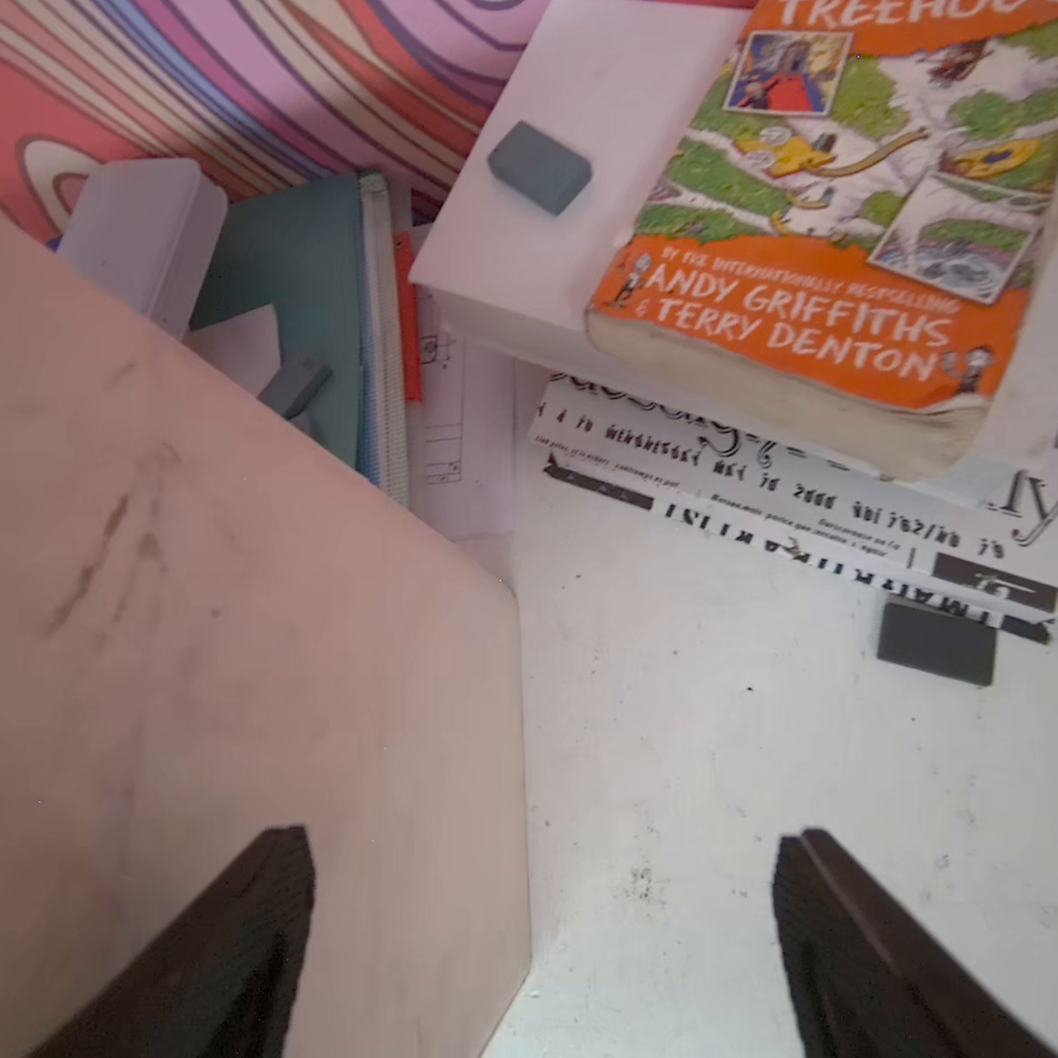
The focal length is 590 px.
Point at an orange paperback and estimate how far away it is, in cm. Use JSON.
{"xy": [839, 223], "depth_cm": 20.2}
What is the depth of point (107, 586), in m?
0.095
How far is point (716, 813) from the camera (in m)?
0.278
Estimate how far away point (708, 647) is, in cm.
29.8
